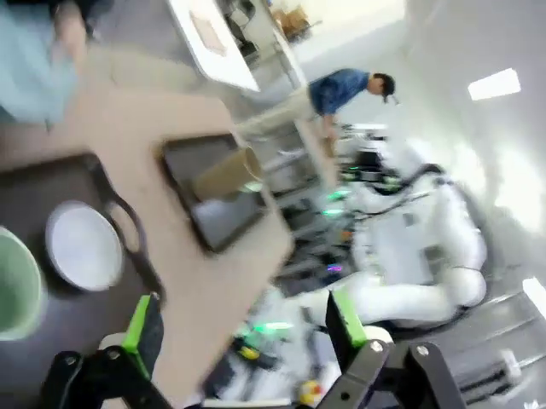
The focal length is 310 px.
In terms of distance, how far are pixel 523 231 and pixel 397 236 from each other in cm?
188.1

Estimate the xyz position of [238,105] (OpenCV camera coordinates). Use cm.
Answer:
(-40.6, -130.4, 372.7)

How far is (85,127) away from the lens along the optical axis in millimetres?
483

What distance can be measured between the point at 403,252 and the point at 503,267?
8.326 ft

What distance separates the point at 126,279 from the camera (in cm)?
46.1

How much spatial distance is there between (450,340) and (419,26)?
4063 mm

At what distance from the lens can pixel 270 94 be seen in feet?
13.04

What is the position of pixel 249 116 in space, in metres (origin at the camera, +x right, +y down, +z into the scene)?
(-0.277, -1.206, 3.898)

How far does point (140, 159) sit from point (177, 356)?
1.280ft

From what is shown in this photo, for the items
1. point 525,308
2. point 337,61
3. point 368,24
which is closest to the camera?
point 525,308

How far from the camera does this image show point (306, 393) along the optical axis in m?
0.98

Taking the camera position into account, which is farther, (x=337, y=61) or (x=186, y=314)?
(x=337, y=61)

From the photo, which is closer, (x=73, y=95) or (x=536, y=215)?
(x=73, y=95)

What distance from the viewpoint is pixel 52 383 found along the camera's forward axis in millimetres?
69

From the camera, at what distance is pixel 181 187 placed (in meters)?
0.65

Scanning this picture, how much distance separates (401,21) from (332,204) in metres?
3.14

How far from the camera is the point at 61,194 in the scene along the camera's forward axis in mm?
399

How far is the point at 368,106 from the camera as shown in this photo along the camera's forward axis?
4.56 meters

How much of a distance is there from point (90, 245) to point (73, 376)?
0.39 meters

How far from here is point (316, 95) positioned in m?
2.40

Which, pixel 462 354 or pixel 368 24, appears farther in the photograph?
pixel 368 24

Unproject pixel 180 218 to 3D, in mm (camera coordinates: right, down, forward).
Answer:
(-194, 20, 645)

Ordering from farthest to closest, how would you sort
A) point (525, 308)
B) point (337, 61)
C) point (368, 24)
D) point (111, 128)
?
point (337, 61)
point (368, 24)
point (525, 308)
point (111, 128)
